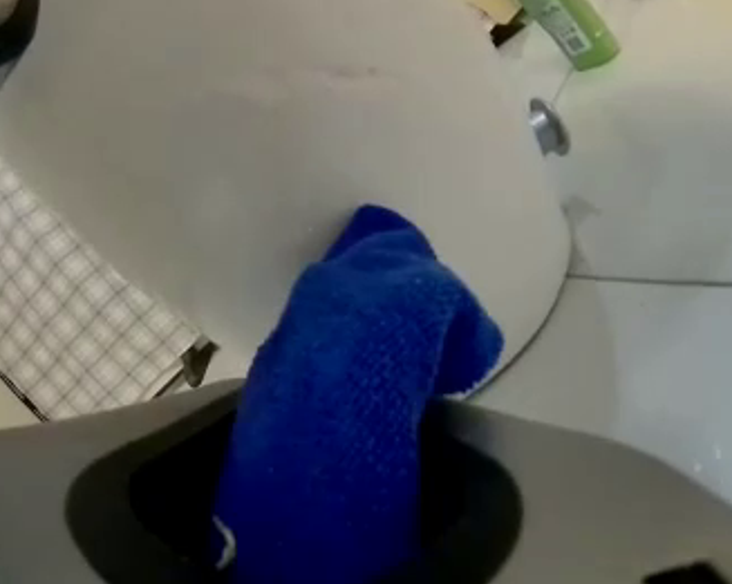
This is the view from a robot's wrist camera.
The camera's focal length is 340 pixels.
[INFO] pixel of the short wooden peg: Not in this picture
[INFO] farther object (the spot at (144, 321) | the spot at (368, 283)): The spot at (144, 321)
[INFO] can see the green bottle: Yes
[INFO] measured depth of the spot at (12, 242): 58.0 cm
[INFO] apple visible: No
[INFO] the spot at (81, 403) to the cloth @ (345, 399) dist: 100.9 cm
